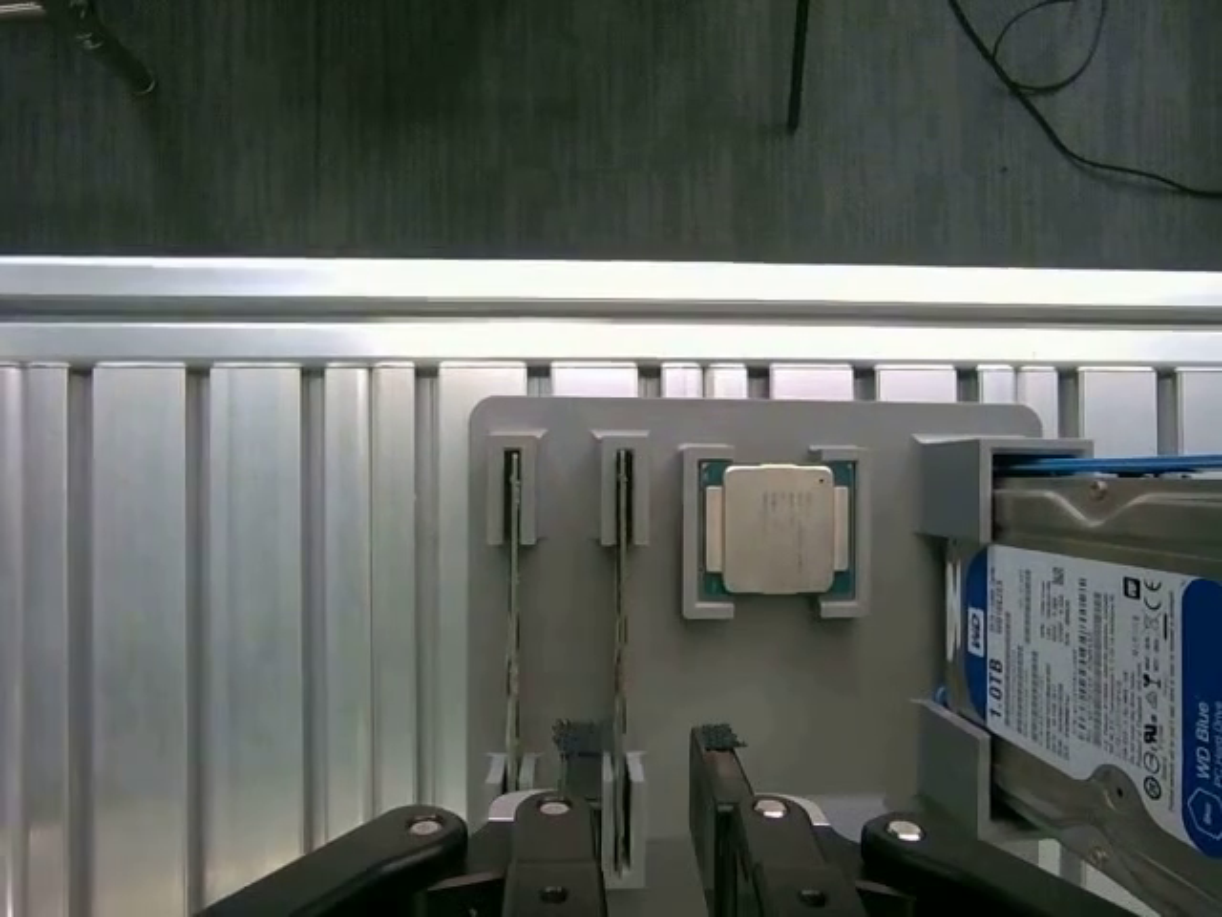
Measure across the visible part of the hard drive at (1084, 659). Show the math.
Real size ≈ 10.0 cm
Opposite edges: (1084, 476), (1084, 858)
Size in the image = 858 - 476 = 382 px
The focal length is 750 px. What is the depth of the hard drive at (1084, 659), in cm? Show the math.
Depth = focal length · real size / size in the image = 750 · 10.0 / 382 = 19.6 cm
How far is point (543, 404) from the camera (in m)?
0.263
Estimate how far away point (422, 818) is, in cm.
10.2
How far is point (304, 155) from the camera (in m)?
1.089
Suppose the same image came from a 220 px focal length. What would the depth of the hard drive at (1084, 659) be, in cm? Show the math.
Depth = focal length · real size / size in the image = 220 · 10.0 / 382 = 5.8 cm
